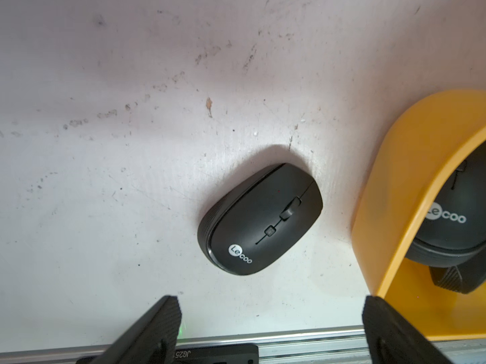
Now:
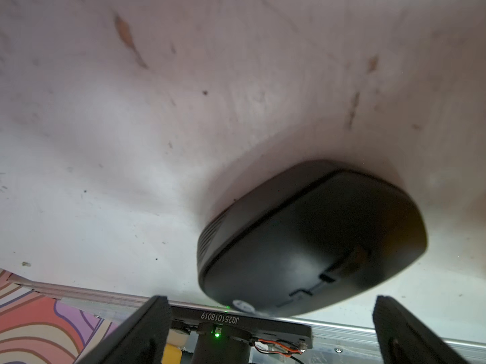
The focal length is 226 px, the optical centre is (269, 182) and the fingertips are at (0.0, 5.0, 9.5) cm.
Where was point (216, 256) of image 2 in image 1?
[225, 213]
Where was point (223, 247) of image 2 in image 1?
[231, 205]
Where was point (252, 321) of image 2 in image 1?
[203, 350]
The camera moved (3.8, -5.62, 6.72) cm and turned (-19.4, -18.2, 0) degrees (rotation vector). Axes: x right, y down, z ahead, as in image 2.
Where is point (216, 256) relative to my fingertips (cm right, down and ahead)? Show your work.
Match in image 1: (225, 213)
Lens distortion: small
Corrected for the turn = (225, 213) rotated by (19.4, 18.2, 0) degrees = (298, 135)
Shift in y = 135 - 256 = -121 px
Pixels from centre = 135 - 182 = -47 px
Depth = (focal length * move down - pixels from centre * move ahead) / shift = (226 * (-5.62) - (-47) * 6.72) / (-121) = (-1270.12 - (-315.84)) / (-121) = -954.28 / (-121) = 7.9 cm
Right of the camera ≈ -1.9 cm
Down from the camera ≈ 2.4 cm
From the fingertips = (right, down, depth) - fingertips = (-1.9, 2.4, 7.9) - (0.0, 5.0, 9.5) = (-1.9, -2.6, -1.6) cm
Between the fingers? no
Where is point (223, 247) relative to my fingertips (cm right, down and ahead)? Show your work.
Match in image 1: (231, 205)
Lens distortion: small
Corrected for the turn = (231, 205) rotated by (19.4, 18.2, 0) degrees = (304, 127)
Shift in y = 127 - 247 = -120 px
Pixels from centre = 127 - 182 = -55 px
Depth = (focal length * move down - pixels from centre * move ahead) / shift = (226 * (-5.62) - (-55) * 6.72) / (-120) = (-1270.12 - (-369.6)) / (-120) = -900.52 / (-120) = 7.5 cm
Right of the camera ≈ -1.5 cm
Down from the camera ≈ 2.0 cm
From the fingertips = (right, down, depth) - fingertips = (-1.5, 2.0, 7.5) - (0.0, 5.0, 9.5) = (-1.5, -3.0, -2.0) cm
Between the fingers? no
